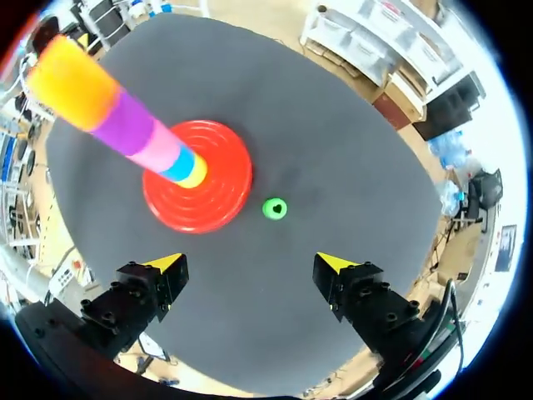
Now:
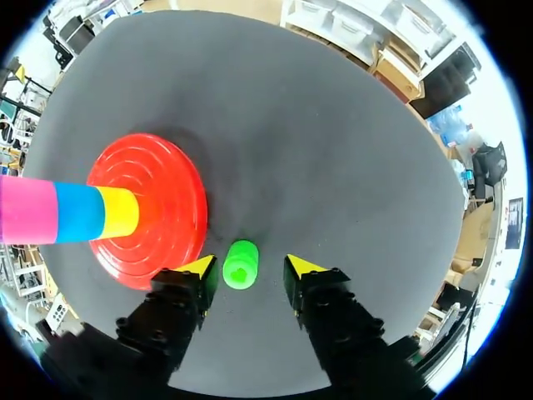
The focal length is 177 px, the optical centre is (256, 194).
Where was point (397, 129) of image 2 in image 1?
[382, 143]
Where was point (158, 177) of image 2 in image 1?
[225, 152]
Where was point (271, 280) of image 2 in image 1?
[290, 230]
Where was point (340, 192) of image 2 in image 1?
[337, 178]
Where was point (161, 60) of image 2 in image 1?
[219, 68]
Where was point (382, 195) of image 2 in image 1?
[366, 185]
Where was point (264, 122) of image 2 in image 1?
[294, 129]
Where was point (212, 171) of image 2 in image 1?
[259, 154]
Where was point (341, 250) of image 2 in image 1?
[336, 216]
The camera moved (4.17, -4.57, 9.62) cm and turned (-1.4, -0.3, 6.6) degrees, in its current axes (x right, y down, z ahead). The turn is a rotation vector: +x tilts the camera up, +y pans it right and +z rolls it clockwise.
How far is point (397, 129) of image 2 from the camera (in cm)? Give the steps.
Same point in image 1: (382, 143)
Lens distortion: too large to triangulate
Estimated depth ≈ 17.5 cm
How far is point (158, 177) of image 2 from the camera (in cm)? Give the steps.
Same point in image 1: (225, 152)
Lens distortion: too large to triangulate
Estimated depth ≈ 14.8 cm
